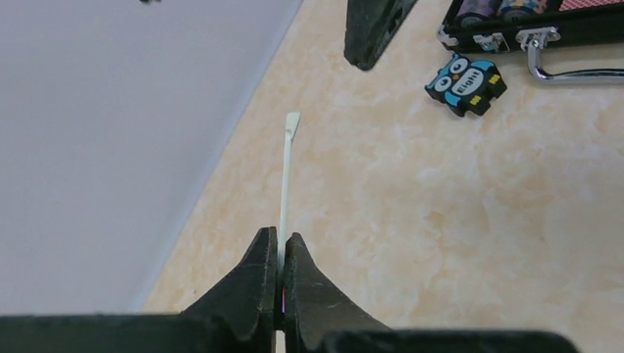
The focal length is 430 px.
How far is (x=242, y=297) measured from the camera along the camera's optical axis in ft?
0.282

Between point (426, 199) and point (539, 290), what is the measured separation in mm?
128

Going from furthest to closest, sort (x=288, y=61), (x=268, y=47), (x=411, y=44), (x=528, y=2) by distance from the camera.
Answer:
(x=268, y=47), (x=288, y=61), (x=411, y=44), (x=528, y=2)

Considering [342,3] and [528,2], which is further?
[342,3]

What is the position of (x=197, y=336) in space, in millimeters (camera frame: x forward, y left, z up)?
(32, 9, -13)

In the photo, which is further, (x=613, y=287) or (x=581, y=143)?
(x=581, y=143)

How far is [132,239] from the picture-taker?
66.6 cm

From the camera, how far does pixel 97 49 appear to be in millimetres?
594

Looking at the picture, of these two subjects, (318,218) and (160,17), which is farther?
(160,17)

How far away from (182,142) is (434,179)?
0.444m

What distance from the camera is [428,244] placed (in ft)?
1.283

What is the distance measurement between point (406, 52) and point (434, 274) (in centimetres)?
28.6

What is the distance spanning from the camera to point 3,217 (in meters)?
0.541

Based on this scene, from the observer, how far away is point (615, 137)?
334mm

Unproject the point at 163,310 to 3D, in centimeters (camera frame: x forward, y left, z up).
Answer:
(61.8, 22.5, -20.2)

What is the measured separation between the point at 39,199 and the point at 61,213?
36 millimetres

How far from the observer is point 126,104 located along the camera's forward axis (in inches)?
24.89

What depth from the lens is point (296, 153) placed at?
22.91 inches

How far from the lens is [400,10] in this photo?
0.367 feet

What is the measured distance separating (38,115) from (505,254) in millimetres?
586

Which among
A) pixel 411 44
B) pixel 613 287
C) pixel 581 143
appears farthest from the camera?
pixel 411 44

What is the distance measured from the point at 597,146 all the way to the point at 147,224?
1.985 feet

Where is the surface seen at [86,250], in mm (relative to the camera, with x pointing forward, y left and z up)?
(621, 346, -114)
